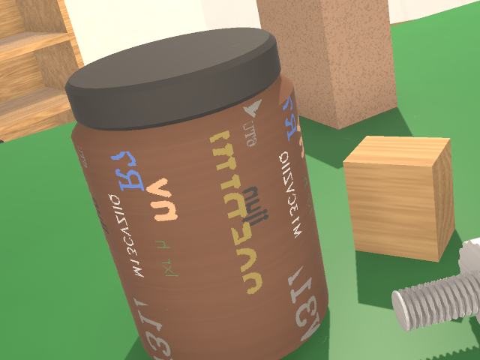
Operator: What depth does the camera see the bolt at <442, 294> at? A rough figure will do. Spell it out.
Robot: Twenty-one centimetres.
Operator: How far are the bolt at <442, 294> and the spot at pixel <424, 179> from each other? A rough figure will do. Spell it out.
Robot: Six centimetres.
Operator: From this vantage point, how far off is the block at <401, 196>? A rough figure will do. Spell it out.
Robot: Twenty-six centimetres.
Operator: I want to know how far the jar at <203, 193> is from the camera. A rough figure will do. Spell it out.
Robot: Nineteen centimetres.
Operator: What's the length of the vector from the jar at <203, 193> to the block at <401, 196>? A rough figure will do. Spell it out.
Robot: Eleven centimetres.
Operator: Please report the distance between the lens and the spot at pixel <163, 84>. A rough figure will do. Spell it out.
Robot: Eighteen centimetres.
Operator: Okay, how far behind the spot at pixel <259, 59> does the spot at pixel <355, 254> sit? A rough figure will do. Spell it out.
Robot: Ten centimetres.
